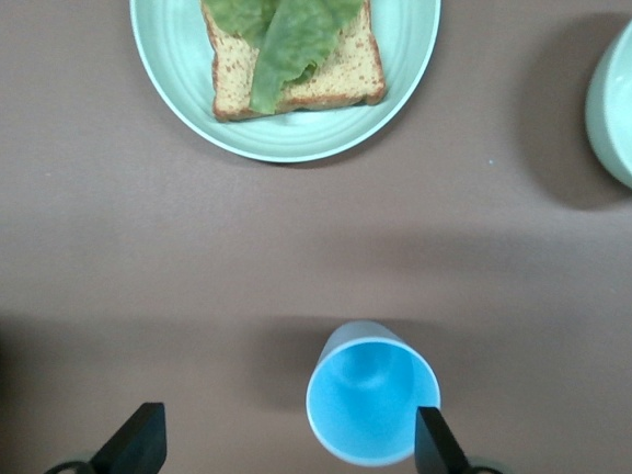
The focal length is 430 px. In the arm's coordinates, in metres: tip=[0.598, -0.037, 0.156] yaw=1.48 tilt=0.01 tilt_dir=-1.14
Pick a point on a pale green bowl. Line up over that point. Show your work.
Pale green bowl: at (624, 110)
Spot straight below the gripper: (306, 330)
Offset right in the image ≈ 0.226 m
Offset up in the image ≈ 0.156 m
Image right, in the arm's axes = (cos(yaw), sin(yaw)) = (cos(1.48), sin(1.48)) = (0.091, 0.996)
Image up, in the arm's axes = (-sin(yaw), cos(yaw)) = (-0.996, 0.091)
Move = offset right · image right + offset up · image up = 0.226 · (0.091, 0.996) + 0.156 · (-0.996, 0.091) = (-0.135, 0.239) m
Goal = tip + move = (0.598, -0.037) + (-0.135, 0.239) = (0.463, 0.202) m
Length of the move = √((-0.135)² + 0.239²) = 0.274 m
Already lined up (within 0.02 m)? 0.274 ≥ 0.02, so no
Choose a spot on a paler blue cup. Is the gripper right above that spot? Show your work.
Paler blue cup: at (371, 381)
Spot straight below the gripper: (306, 330)
Offset right in the image ≈ 0.050 m
Offset up in the image ≈ -0.040 m
Image right, in the arm's axes = (cos(yaw), sin(yaw)) = (cos(1.48), sin(1.48)) = (0.091, 0.996)
Image up, in the arm's axes = (-sin(yaw), cos(yaw)) = (-0.996, 0.091)
Move = offset right · image right + offset up · image up = 0.050 · (0.091, 0.996) + (-0.040) · (-0.996, 0.091) = (0.044, 0.046) m
Goal = tip + move = (0.598, -0.037) + (0.044, 0.046) = (0.642, 0.009) m
Length of the move = √(0.044² + 0.046²) = 0.064 m
Lined up (within 0.02 m)? 0.064 ≥ 0.02, so no
